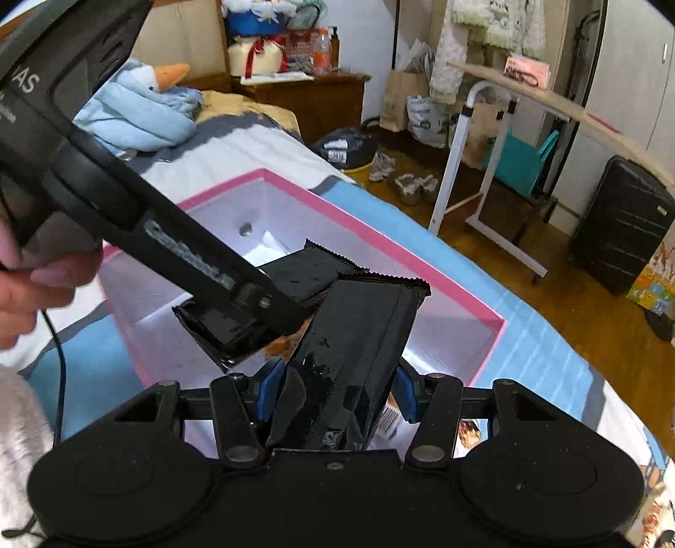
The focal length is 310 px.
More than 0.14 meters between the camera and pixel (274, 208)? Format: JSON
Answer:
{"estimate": true}
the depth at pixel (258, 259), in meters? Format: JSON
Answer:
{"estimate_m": 0.369}
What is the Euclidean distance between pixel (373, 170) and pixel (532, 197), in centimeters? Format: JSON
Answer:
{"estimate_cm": 72.5}
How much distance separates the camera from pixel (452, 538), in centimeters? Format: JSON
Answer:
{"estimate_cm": 3.5}
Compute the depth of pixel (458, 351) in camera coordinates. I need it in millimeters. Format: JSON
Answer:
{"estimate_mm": 250}
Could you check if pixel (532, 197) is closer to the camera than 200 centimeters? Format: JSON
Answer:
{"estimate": true}
